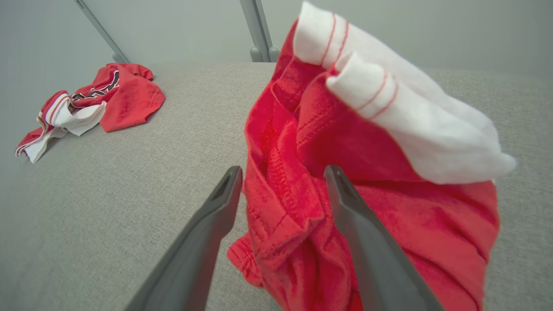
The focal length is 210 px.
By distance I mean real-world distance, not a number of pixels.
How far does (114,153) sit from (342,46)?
310mm

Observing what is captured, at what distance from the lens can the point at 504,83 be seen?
20.9cm

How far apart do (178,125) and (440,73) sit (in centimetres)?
32.2

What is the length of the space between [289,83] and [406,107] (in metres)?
0.057

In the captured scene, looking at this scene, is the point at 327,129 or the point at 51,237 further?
the point at 51,237

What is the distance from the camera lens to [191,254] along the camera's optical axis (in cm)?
6.2

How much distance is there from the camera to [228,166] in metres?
0.208

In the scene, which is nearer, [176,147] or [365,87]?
[365,87]

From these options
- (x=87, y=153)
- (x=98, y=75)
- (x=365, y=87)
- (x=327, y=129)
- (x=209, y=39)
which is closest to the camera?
(x=365, y=87)

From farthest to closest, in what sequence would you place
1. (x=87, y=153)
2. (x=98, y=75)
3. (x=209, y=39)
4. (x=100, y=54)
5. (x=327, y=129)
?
(x=100, y=54), (x=209, y=39), (x=98, y=75), (x=87, y=153), (x=327, y=129)

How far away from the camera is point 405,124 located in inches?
2.66

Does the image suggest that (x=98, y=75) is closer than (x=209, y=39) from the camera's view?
Yes

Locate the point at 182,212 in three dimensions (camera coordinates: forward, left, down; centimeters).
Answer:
(19.0, 8.5, 5.2)

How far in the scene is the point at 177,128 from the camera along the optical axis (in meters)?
0.271

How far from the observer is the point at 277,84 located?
107mm

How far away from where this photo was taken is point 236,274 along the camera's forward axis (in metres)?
0.147

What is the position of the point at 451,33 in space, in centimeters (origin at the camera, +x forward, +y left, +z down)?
(40.6, -34.1, -23.8)

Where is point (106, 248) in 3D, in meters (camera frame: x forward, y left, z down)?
(0.192, 0.158, 0.087)

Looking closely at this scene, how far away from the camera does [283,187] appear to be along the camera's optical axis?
100 millimetres

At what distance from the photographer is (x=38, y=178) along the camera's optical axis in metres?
0.309

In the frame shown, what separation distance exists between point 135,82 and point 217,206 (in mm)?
338

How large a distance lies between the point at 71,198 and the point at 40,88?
0.989 m

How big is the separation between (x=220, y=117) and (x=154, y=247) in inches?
6.11
